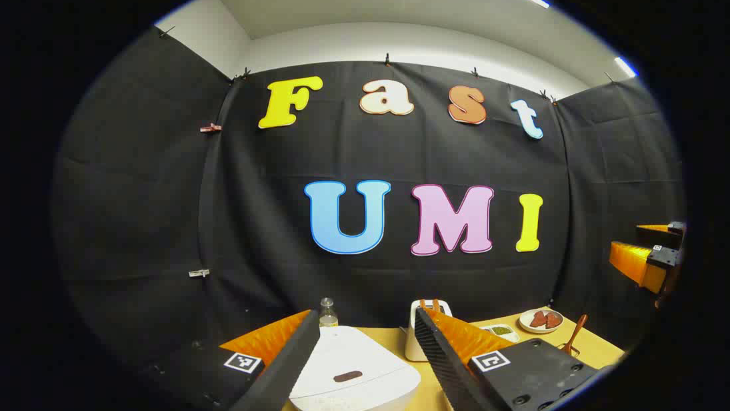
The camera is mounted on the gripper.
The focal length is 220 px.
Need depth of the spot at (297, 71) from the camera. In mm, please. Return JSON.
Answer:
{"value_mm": 854}
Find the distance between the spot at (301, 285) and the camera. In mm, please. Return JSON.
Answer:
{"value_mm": 757}
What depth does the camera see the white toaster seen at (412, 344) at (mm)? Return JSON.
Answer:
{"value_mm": 469}
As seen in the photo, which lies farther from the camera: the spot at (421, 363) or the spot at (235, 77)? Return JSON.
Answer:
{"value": "spot at (235, 77)"}
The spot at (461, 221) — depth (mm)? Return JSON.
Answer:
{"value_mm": 775}
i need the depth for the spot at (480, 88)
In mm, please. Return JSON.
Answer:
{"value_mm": 837}
